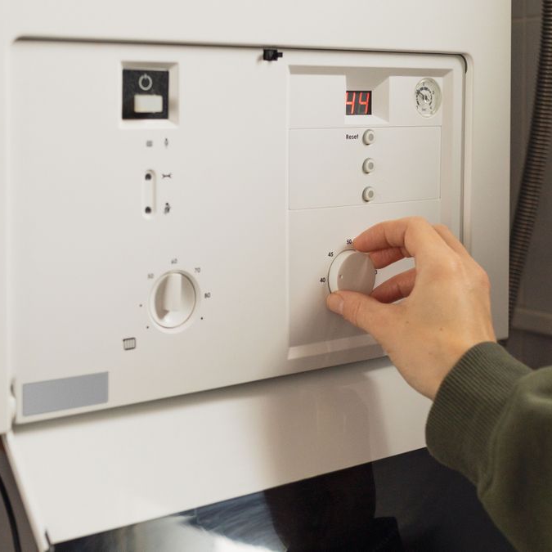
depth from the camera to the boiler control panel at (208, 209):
96 centimetres
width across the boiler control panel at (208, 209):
34 centimetres
